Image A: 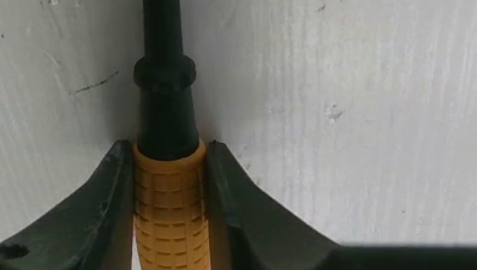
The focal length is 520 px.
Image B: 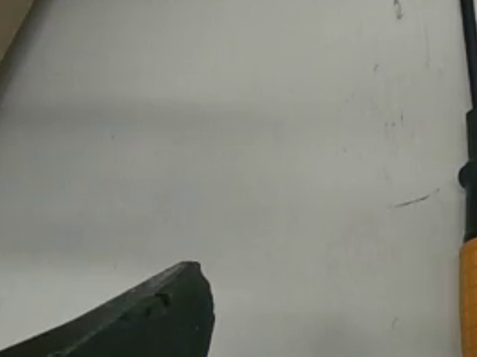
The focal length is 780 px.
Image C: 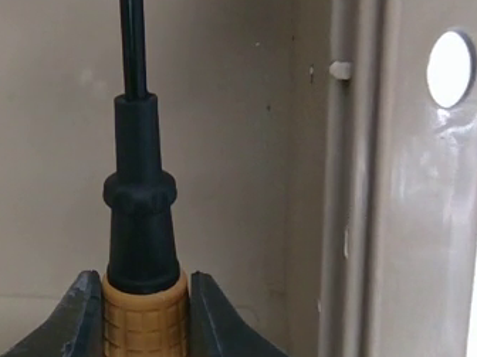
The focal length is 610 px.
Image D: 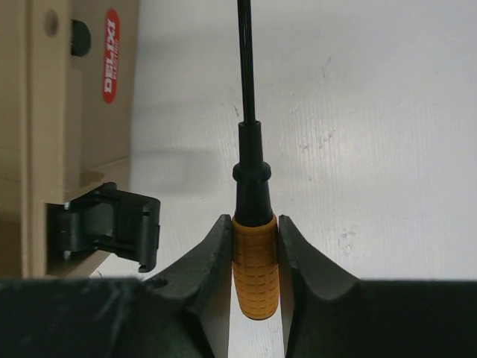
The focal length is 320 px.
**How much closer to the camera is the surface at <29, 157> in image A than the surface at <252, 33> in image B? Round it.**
11 cm

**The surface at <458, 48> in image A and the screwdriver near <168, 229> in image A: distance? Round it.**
9 cm

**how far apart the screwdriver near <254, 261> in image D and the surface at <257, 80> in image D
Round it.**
25 cm

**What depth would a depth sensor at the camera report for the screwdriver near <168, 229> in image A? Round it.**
14 cm

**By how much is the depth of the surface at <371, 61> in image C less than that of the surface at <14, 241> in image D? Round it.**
23 cm

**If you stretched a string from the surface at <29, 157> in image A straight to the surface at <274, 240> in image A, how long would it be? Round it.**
10 cm

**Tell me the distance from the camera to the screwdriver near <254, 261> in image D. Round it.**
14 cm

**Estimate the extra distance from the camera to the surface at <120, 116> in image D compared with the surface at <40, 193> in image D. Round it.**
12 cm

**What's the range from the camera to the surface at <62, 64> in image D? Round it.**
19 cm

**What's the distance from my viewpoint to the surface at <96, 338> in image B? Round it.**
11 cm

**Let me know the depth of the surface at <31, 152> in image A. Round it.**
15 cm

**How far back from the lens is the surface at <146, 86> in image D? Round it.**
36 cm

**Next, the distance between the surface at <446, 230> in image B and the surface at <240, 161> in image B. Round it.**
7 cm

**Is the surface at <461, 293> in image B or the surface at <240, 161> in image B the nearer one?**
the surface at <461, 293> in image B

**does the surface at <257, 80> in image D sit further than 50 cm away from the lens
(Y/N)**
N

